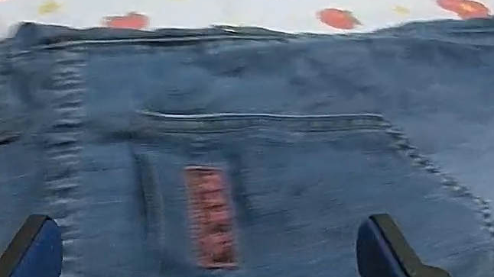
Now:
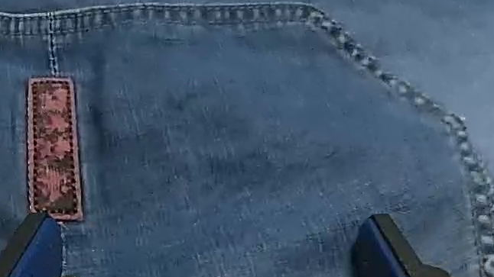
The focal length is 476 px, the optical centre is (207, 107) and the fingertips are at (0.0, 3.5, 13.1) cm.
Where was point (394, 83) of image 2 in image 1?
[438, 175]
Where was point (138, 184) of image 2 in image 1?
[276, 244]
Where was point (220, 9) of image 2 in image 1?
[317, 119]
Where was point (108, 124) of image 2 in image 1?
[250, 202]
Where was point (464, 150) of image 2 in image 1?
[488, 223]
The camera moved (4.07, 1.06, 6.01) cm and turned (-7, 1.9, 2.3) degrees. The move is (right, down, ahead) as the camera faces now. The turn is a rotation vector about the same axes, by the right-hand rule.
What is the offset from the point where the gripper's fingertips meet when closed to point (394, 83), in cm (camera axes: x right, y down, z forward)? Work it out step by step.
Same point in image 1: (438, 175)
Lens distortion: too large to triangulate
Depth by eye: about 15.7 cm
Right of the camera: about 6.5 cm
Down from the camera: about -0.8 cm
Offset = (right, down, depth) - fingertips = (6.5, -0.8, 15.7) - (0.0, 3.5, 13.1) = (6.5, -4.3, 2.6) cm
Would the fingertips close on that exact spot? no
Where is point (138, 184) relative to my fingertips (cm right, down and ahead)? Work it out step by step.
Same point in image 1: (276, 244)
Lens distortion: small
Without the rotation = (276, 244) rotated by (7, -1.9, -2.3) degrees = (262, 180)
Shift in x = 262 - 138 = 124 px
Pixels from centre = 262 - 207 = 55 px
Depth = (focal length * move right - pixels from centre * move ahead) / shift = (476 * 4.07 - 55 * 6.01) / 124 = (1937.32 - 330.55) / 124 = 1606.77 / 124 = 13.0 cm
Right of the camera = (x - centre x) * depth / focal length = (138 - 207) * 13.0 / 476 = -1.9 cm
Down from the camera = (y - centre y) * depth / focal length = (184 - 107) * 13.0 / 476 = 2.1 cm
Offset = (right, down, depth) - fingertips = (-1.9, 2.1, 13.0) - (0.0, 3.5, 13.1) = (-1.9, -1.4, -0.1) cm
Would the fingertips close on that exact spot? maybe
